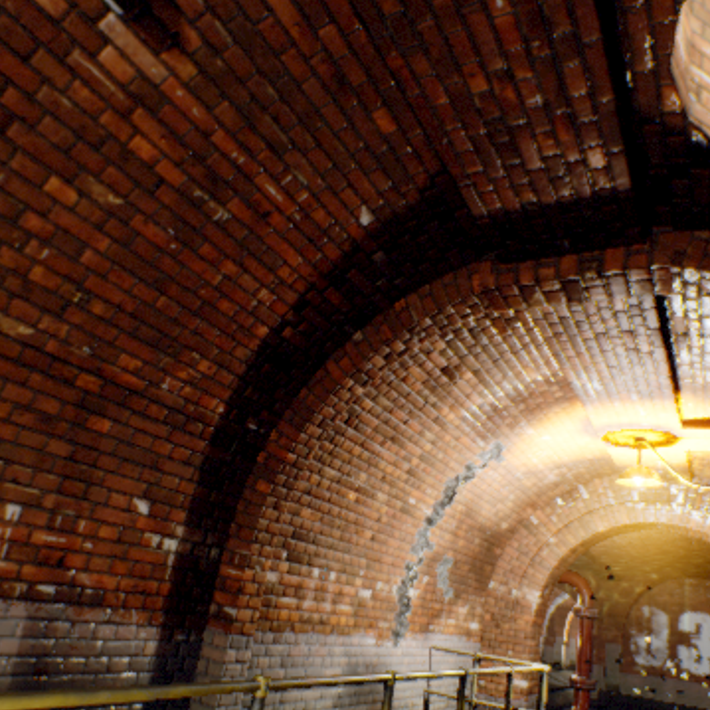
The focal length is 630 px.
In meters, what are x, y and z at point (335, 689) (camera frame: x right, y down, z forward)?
(-0.19, 3.07, 5.42)

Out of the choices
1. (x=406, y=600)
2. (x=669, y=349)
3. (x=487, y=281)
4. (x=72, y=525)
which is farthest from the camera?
(x=406, y=600)

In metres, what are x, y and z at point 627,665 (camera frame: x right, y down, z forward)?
(9.22, 10.53, 20.24)

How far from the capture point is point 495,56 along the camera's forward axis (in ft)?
8.83

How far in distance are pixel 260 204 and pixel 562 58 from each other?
5.06ft

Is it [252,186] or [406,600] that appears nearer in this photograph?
[252,186]

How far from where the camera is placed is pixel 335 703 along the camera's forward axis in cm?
541

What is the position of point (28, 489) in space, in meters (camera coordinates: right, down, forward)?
(-1.65, 0.69, 3.10)

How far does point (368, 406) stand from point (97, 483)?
229cm

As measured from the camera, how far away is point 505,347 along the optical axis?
17.2 ft

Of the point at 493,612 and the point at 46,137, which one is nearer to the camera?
the point at 46,137

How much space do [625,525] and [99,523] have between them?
7477 mm

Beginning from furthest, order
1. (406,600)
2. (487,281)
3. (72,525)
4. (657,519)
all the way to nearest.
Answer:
(657,519), (406,600), (487,281), (72,525)

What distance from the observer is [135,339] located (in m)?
3.43

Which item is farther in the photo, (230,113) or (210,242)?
(210,242)

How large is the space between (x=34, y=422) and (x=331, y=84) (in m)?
2.13

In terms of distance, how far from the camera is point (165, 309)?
3.48 m

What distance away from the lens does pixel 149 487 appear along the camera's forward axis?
3.73 metres

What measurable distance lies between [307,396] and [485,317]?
1464mm

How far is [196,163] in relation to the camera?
10.2ft

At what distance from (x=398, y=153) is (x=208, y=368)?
1.63m

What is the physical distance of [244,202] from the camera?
3358 mm

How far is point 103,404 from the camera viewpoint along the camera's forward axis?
3.41 m
